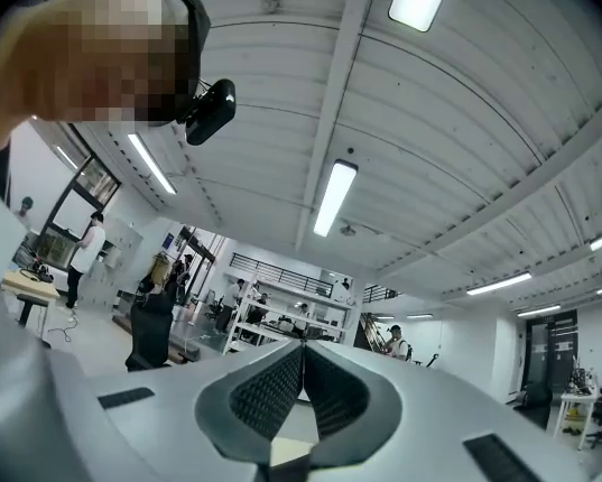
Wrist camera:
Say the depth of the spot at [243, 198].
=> 2.84 m
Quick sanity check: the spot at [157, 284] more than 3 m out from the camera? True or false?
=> true
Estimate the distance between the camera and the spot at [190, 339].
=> 3.06 m
